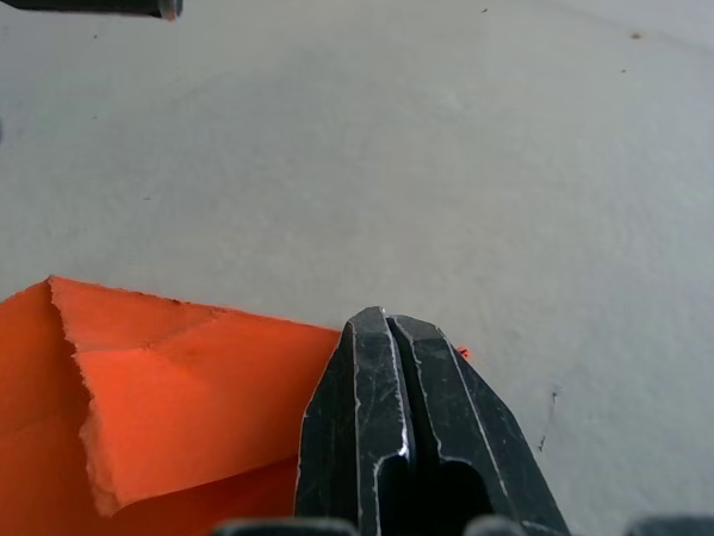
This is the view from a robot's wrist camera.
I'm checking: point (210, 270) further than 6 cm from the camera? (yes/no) yes
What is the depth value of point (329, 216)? Point (329, 216) is at a depth of 12.6 cm.
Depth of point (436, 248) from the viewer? In camera coordinates, point (436, 248) has a depth of 11.9 cm.
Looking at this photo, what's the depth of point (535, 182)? The distance from the camera to point (535, 182) comes out to 12.9 cm.
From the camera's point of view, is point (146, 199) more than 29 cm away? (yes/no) no
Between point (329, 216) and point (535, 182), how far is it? Measured in 3D, the distance from point (535, 182) to point (329, 216) is 5.8 cm.
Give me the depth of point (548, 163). From the viewpoint of this photo, point (548, 163) is 13.2 cm away.
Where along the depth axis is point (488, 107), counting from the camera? From where the picture was taken, point (488, 107) is about 14.6 cm away.
